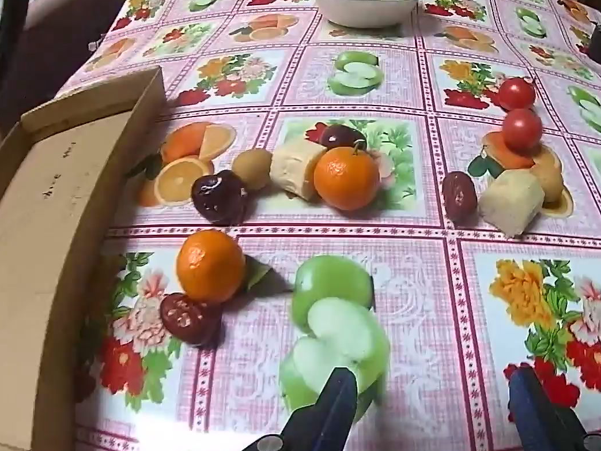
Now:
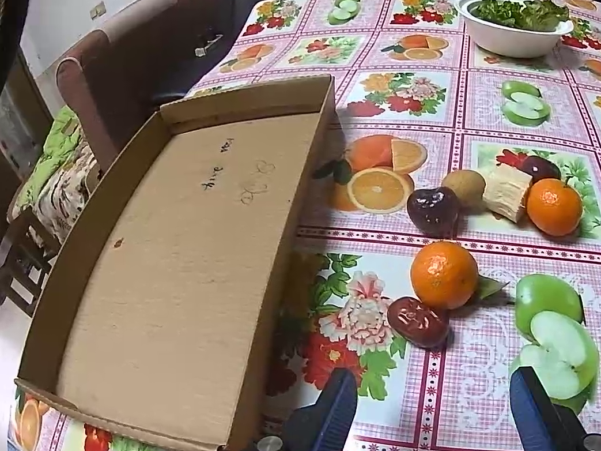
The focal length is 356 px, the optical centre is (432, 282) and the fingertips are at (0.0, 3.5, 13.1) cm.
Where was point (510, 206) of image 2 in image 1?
[295, 183]
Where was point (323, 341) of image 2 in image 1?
[115, 344]
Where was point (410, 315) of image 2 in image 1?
[172, 312]
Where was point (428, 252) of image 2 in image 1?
[189, 244]
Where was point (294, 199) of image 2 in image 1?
[87, 205]
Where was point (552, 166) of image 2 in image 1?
[355, 135]
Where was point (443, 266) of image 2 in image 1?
[197, 257]
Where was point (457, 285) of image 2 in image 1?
[214, 277]
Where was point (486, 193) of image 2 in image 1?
[272, 171]
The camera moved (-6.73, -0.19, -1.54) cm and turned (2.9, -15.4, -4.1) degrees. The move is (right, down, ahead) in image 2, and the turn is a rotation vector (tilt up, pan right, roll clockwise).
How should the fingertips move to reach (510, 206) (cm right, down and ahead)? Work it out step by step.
Same point in image 1: (295, 183)
Lens distortion: too large to triangulate
Estimated depth ≈ 20.7 cm
Right of the camera ≈ 4.7 cm
Down from the camera ≈ -4.6 cm
Offset = (right, down, depth) − fingertips = (4.7, -4.6, 20.7) − (0.0, 3.5, 13.1) = (4.7, -8.1, 7.6) cm
Is that point where the fingertips would close? no
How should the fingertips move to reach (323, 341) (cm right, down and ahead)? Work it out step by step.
Same point in image 1: (115, 344)
Lens distortion: too large to triangulate
Estimated depth ≈ 17.6 cm
Right of the camera ≈ -5.6 cm
Down from the camera ≈ 3.0 cm
Offset = (right, down, depth) − fingertips = (-5.6, 3.0, 17.6) − (0.0, 3.5, 13.1) = (-5.6, -0.5, 4.5) cm
Is that point where the fingertips would close? no
